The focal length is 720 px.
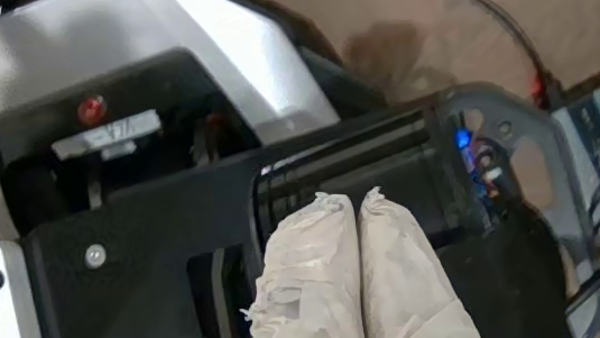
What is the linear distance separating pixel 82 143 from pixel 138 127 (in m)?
0.069

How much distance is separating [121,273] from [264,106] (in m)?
0.393

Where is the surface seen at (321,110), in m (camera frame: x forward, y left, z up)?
(0.763, -0.022, 0.059)

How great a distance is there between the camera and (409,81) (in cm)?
99.3

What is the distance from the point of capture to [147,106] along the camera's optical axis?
2.569ft

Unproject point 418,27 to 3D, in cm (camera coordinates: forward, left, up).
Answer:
(96.8, -15.4, 18.0)

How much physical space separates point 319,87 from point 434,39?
274 millimetres

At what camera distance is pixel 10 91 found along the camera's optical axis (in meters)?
0.783

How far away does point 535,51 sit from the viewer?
0.965 m

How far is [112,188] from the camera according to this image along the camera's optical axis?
0.852 m

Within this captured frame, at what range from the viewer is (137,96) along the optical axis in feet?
2.553

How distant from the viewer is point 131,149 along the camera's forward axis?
0.807 meters

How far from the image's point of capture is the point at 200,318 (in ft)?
1.268

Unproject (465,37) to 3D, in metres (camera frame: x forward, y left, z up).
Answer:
(0.968, -0.215, 0.167)

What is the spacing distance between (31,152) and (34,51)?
12.1 cm

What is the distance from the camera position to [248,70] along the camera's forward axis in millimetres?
751
